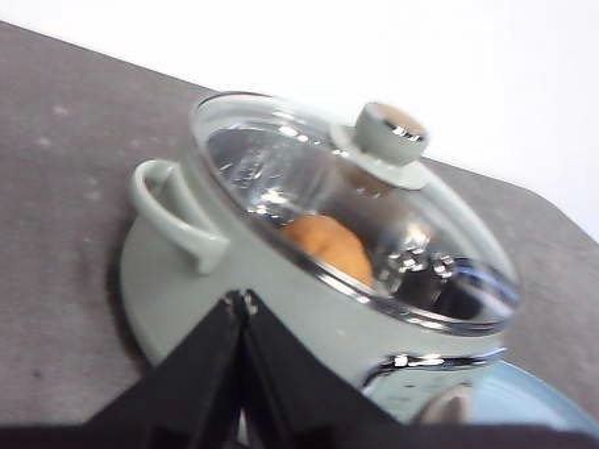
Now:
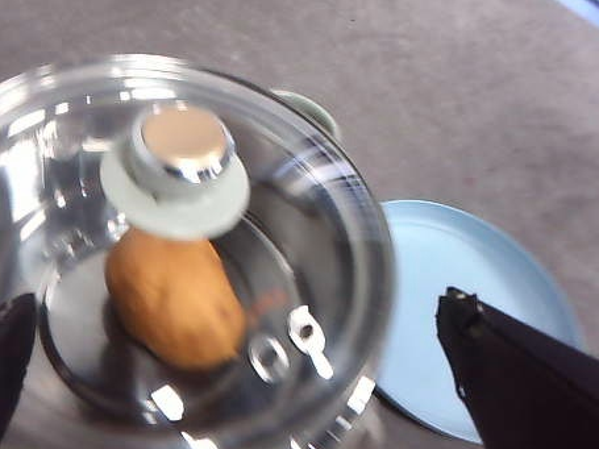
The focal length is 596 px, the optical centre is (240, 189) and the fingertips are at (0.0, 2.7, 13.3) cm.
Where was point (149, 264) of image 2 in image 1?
[318, 231]
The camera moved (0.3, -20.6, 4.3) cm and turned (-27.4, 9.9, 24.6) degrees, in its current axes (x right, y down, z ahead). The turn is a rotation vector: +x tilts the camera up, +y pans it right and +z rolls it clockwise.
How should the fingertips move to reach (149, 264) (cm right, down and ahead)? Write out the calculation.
Match in image 1: (318, 231)
Lens distortion: small
With the camera's turn undone = (318, 231) rotated by (27.4, -9.9, -24.6) degrees = (164, -77)
Disparity in y = -77 - 264 = -341 px
Pixels from centre = -77 - 189 = -266 px
Depth = (focal length × move down - pixels from centre × move ahead) / disparity = (596 × (-20.6) - (-266) × 4.3) / (-341) = (-12277.6 - (-1143.8)) / (-341) = -11133.8 / (-341) = 32.7 cm
Right of the camera = (x - centre x) × depth / focal length = (149 - 240) × 32.7 / 596 = -5.0 cm
Down from the camera = (y - centre y) × depth / focal length = (264 - 189) × 32.7 / 596 = 4.1 cm
Offset = (right, down, depth) - fingertips = (-5.0, 4.1, 32.7) - (0.0, 2.7, 13.3) = (-5.0, 1.4, 19.4) cm
Between the fingers? no
